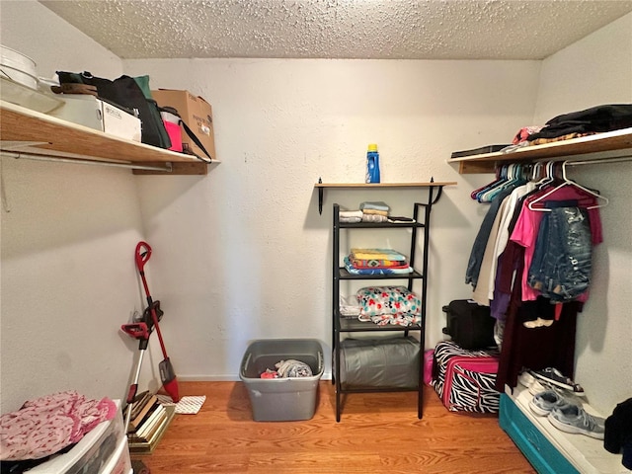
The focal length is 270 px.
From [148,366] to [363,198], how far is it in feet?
6.15

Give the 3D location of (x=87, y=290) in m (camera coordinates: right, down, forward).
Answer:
(-1.14, 0.27, 1.35)

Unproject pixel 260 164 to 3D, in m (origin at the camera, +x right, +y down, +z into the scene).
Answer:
(-0.37, -0.48, 1.78)

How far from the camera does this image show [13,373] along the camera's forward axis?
1013mm

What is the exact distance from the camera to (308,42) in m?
1.51

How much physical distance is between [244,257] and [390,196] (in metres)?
1.09

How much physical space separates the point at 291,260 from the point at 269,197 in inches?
18.2

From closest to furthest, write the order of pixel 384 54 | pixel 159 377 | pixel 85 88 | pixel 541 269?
pixel 85 88, pixel 541 269, pixel 384 54, pixel 159 377

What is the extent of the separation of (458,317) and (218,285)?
5.50 feet

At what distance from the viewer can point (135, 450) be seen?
148 centimetres

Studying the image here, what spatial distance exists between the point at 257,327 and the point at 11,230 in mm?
1387

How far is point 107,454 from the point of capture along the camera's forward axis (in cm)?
106

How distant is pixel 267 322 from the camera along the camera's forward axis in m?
1.98

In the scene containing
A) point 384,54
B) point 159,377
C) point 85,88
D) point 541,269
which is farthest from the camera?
point 159,377

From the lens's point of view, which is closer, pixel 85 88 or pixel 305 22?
pixel 85 88

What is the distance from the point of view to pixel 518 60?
5.59 ft

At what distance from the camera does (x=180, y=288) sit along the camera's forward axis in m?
1.92

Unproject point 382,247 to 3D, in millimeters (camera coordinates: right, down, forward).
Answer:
(469, 73, 1905)

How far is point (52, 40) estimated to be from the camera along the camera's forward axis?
1230 mm

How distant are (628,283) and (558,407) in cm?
68

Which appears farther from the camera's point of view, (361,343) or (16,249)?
(361,343)

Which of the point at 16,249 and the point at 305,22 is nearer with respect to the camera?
the point at 16,249

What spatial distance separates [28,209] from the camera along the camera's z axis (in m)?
1.08
